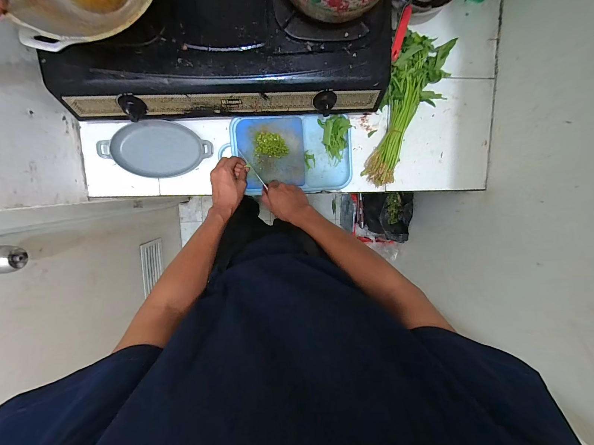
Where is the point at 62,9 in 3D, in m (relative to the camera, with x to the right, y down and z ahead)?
(-0.404, -0.368, 0.433)

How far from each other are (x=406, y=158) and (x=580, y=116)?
0.33 m

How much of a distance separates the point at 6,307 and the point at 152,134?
0.47 meters

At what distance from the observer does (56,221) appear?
63.6cm

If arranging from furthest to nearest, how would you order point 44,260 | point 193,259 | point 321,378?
point 44,260
point 193,259
point 321,378

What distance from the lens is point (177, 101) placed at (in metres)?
0.55

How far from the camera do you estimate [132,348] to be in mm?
280

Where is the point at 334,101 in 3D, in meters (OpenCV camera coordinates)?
(0.086, -0.278, 0.577)

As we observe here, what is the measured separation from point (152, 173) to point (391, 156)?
1.986 feet

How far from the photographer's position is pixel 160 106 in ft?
1.81

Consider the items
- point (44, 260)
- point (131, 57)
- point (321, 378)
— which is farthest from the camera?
point (44, 260)

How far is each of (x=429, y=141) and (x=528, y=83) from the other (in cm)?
23.4

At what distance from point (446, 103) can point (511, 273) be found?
19.63 inches

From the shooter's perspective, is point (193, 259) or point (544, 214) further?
point (544, 214)

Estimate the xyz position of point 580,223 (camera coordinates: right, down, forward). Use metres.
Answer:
(0.575, 0.001, 0.510)

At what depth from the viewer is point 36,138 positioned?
500 millimetres

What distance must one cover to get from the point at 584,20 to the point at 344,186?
21.87 inches

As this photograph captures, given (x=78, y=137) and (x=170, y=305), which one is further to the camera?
(x=78, y=137)

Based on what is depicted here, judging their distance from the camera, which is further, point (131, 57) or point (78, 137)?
point (78, 137)

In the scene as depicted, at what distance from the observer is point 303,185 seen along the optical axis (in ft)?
2.16

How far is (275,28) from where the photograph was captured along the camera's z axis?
498 mm

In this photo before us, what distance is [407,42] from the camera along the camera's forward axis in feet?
1.94

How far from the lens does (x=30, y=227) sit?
564mm
